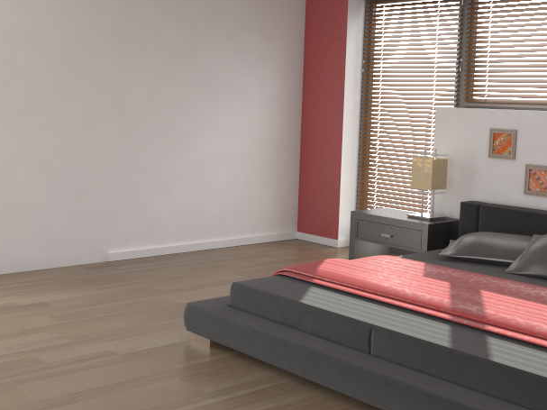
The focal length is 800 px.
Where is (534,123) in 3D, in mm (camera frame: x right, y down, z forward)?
(1699, -528, 5204)

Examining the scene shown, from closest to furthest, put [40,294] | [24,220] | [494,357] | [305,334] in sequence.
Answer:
[494,357], [305,334], [40,294], [24,220]

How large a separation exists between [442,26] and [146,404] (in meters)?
4.04

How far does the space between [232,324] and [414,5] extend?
11.7ft

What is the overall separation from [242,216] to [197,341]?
2.73 meters

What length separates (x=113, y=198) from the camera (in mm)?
5805

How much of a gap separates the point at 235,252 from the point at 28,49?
7.30 feet

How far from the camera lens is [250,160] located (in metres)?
6.63

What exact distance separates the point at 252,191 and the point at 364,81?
4.28 feet

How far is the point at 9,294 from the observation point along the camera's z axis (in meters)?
4.80

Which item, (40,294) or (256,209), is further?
(256,209)

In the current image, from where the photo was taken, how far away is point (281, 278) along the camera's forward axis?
4077 mm

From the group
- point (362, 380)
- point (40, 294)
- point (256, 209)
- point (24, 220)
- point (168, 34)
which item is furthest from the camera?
point (256, 209)

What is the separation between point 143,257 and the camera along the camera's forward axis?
602 cm

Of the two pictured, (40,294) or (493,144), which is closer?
(40,294)

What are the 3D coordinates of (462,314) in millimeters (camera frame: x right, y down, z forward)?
(792, 459, 3378)

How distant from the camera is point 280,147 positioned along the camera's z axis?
684cm

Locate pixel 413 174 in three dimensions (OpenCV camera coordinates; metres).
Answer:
(0.98, -0.22, 5.60)

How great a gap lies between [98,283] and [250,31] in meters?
2.50

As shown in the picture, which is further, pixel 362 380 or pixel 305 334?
pixel 305 334

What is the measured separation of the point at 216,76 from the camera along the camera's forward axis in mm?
6297

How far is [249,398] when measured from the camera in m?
3.28

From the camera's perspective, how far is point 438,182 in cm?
553
